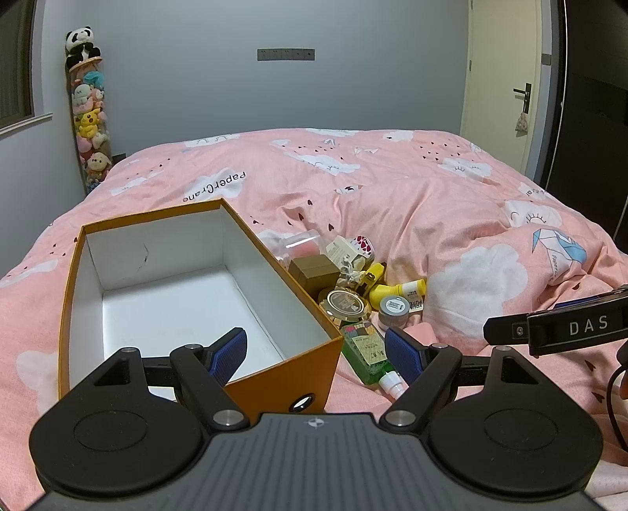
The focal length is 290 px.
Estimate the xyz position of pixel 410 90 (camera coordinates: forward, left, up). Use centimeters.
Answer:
(205.0, -80.7, 142.5)

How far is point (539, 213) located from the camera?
0.503m

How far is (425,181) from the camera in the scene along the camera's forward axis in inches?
19.82

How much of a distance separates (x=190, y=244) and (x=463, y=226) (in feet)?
1.307

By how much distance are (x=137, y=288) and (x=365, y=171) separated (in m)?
0.699

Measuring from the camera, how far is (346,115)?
2.066 metres

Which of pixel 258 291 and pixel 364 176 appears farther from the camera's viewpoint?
pixel 364 176

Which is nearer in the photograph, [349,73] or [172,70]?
[172,70]

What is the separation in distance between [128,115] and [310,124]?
1383 millimetres

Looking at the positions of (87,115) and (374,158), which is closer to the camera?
(374,158)

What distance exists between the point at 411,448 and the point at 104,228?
415 mm

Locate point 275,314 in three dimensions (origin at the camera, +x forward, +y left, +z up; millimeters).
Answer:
(311, 42, -57)

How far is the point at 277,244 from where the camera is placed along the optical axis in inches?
18.70

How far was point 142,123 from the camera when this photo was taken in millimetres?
1676

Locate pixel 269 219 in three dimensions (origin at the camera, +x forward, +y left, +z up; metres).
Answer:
(0.546, 0.085, 0.081)

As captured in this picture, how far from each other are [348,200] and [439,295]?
25.7 centimetres

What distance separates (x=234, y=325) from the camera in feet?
1.138

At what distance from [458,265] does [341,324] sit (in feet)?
0.543

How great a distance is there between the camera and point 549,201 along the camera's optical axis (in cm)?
73.4

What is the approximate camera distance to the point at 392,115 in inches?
84.32

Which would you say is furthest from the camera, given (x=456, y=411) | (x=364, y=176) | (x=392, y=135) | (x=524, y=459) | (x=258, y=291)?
(x=392, y=135)

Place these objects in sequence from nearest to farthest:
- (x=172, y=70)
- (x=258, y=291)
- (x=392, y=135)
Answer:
(x=258, y=291) < (x=392, y=135) < (x=172, y=70)

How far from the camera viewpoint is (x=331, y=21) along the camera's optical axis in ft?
5.299
